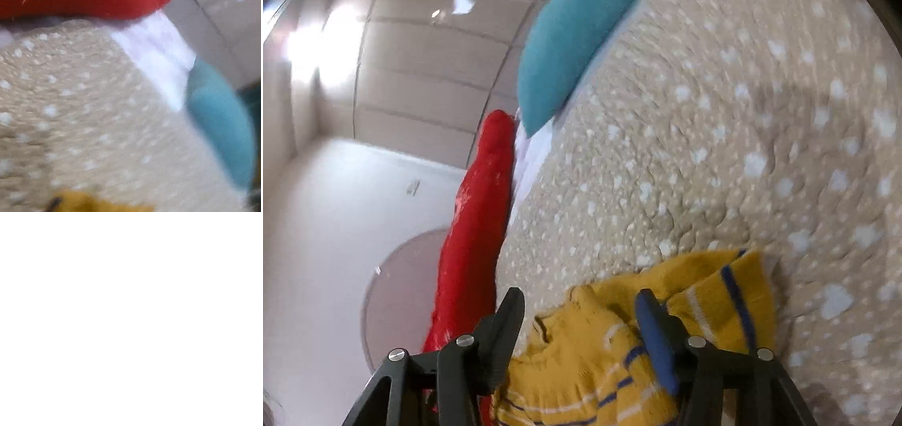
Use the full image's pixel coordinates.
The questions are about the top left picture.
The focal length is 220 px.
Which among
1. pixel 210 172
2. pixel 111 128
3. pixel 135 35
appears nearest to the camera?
pixel 111 128

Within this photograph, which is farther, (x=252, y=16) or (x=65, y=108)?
(x=252, y=16)

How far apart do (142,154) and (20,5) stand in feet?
0.943

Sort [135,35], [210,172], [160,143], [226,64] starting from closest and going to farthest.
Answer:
[160,143] < [210,172] < [135,35] < [226,64]

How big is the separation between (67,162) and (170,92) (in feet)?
1.511

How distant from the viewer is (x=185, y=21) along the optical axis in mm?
1848

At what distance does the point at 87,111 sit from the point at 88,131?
0.101 ft

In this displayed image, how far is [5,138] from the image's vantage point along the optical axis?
0.184 meters

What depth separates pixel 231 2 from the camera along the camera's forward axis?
5.396 feet

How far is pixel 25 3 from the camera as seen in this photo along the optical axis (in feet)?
0.756

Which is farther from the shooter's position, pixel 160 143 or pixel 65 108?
pixel 160 143

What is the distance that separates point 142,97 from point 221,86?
1.423ft

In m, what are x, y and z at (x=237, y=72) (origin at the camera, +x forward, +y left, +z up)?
(1.963, -1.025, 0.374)

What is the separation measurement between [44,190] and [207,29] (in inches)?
77.95

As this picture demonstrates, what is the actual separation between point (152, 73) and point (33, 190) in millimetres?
475

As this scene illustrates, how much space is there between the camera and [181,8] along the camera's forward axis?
1.796 m

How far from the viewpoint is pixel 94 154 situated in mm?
274

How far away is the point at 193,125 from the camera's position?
0.656 metres

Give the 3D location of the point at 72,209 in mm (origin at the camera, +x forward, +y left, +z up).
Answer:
(179, 54, -92)

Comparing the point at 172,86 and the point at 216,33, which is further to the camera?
the point at 216,33

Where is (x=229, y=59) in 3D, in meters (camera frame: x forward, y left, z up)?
(1.919, -0.913, 0.484)

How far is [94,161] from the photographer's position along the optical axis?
0.268 m

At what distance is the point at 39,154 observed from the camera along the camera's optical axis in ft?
0.682
